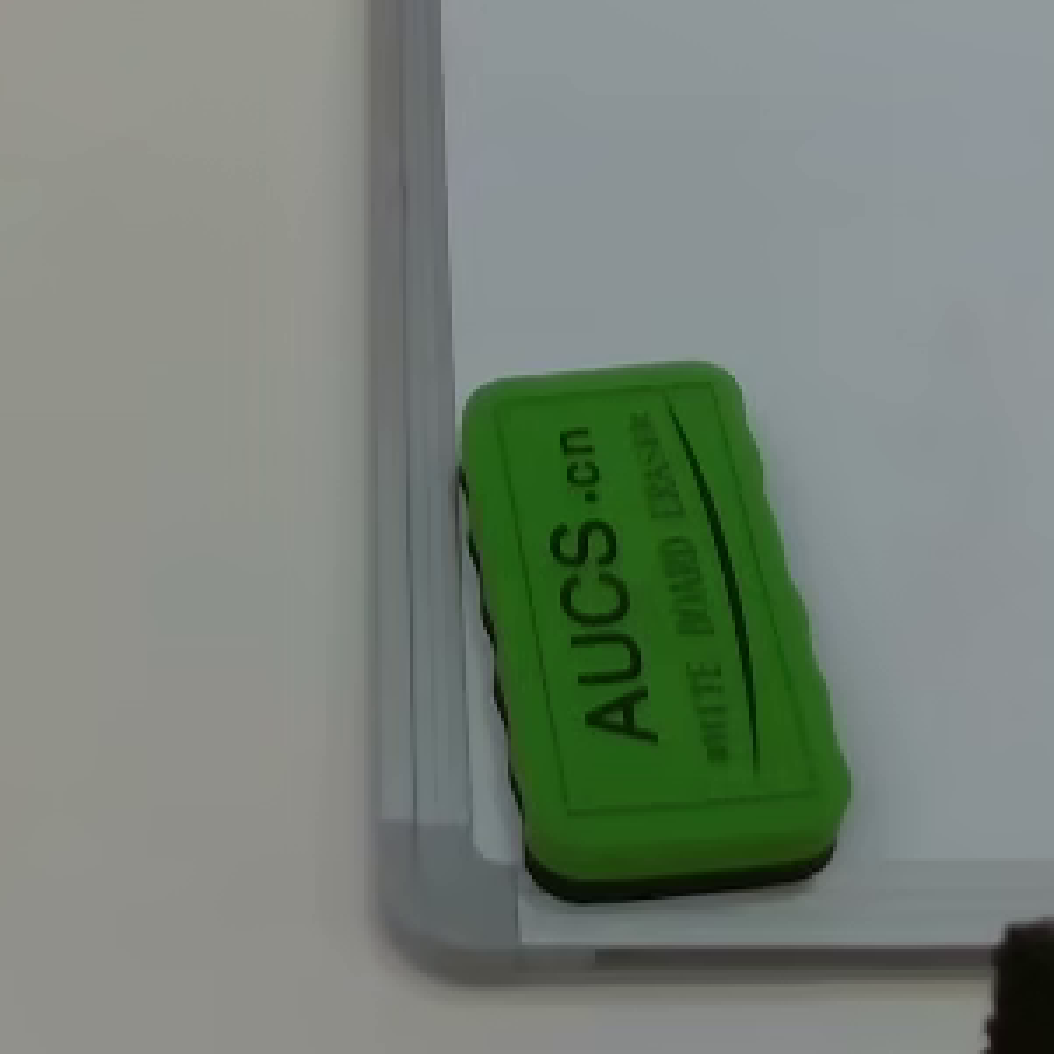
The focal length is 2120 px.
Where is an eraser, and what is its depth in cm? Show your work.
Position in the image: (663, 695)
Edges: (494, 656), (801, 603)
Size in the image = sqrt((801 - 494)^2 + (656 - 603)^2) = 312 px
True size ≈ 5.6 cm
Distance from the camera = focal length * true size / size in the image = 2120 * 5.6 / 312 = 38.1 cm
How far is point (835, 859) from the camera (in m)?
0.373
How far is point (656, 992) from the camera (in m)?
0.361
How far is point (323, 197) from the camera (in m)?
0.474
